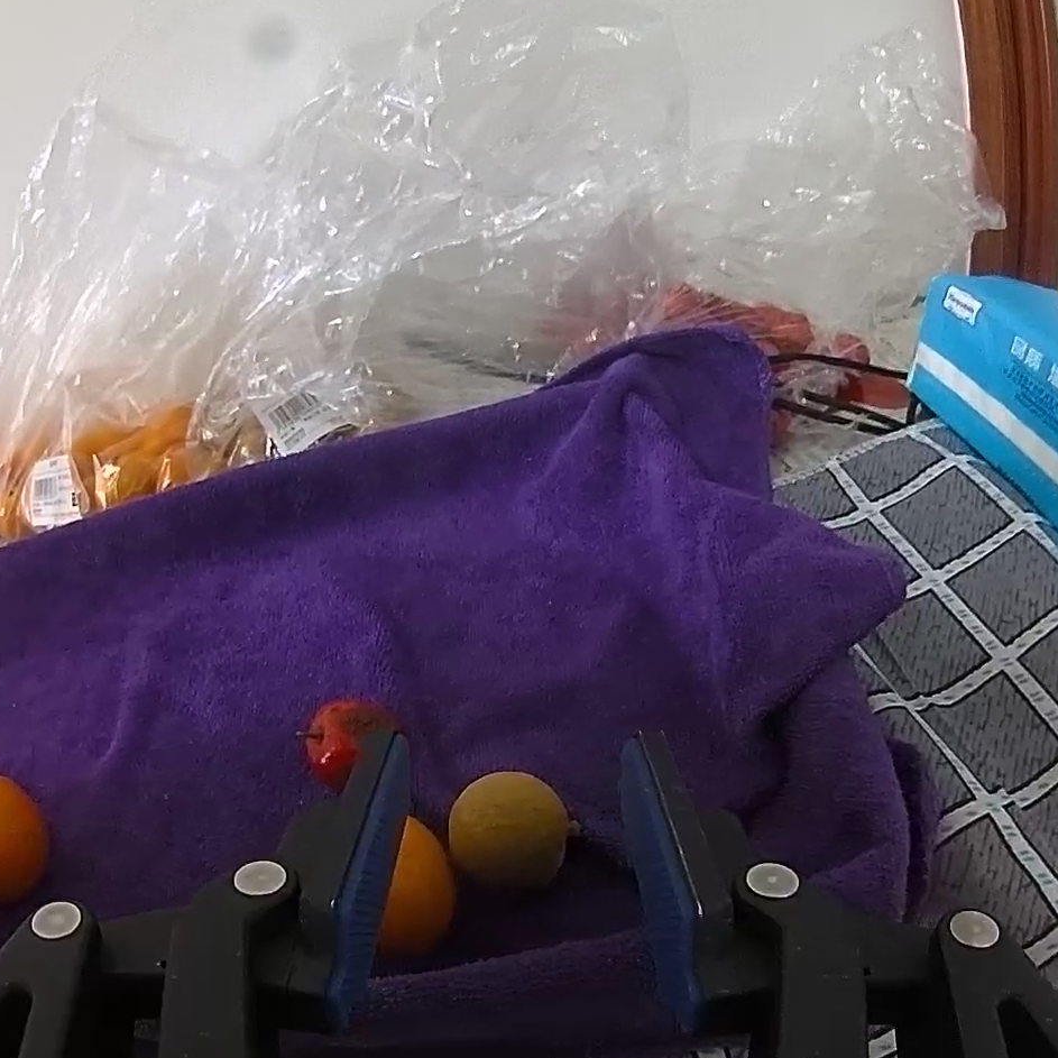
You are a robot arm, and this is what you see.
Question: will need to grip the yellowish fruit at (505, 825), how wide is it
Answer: 1.0 in.

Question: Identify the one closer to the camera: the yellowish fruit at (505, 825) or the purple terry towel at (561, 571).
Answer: The yellowish fruit.

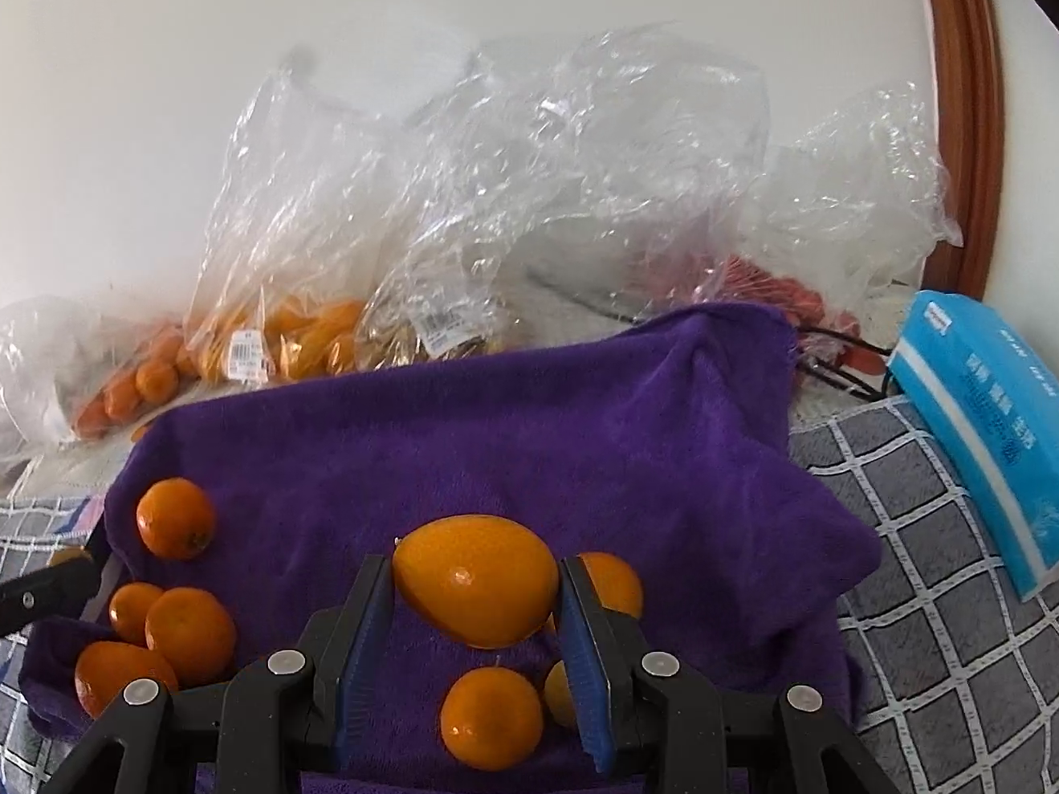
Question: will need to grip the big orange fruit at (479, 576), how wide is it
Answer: 1.4 in.

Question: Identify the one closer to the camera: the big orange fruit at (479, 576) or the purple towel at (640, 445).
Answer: The big orange fruit.

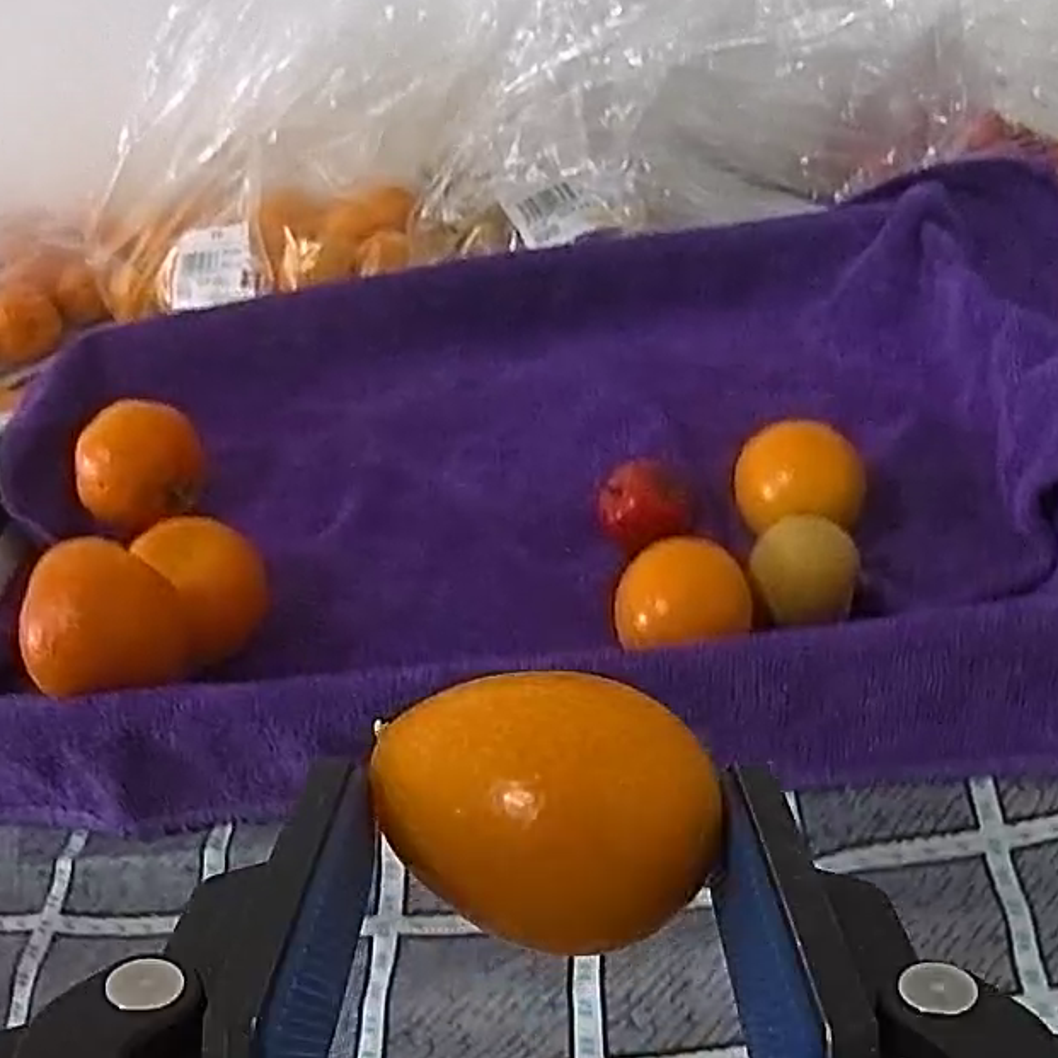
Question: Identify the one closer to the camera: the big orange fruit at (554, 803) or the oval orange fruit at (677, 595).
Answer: The big orange fruit.

